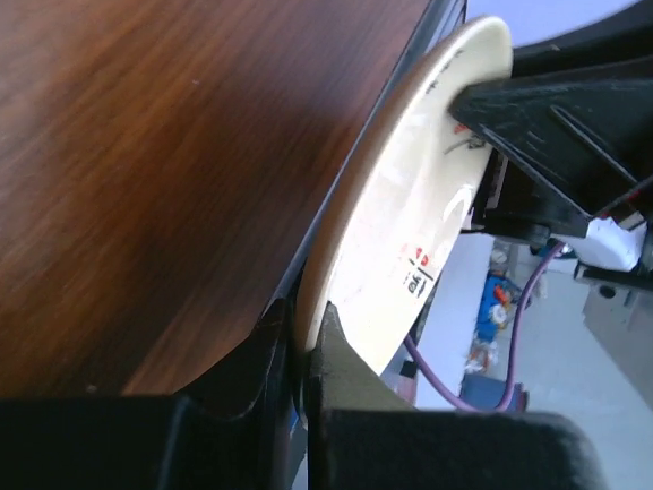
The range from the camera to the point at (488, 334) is 2456 mm.
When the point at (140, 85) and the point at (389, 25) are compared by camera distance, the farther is the point at (389, 25).
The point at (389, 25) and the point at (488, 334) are 2414 mm apart.
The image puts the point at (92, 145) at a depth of 102 mm.
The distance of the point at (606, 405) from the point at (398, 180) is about 2620 mm.
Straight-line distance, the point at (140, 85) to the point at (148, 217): 36 mm.
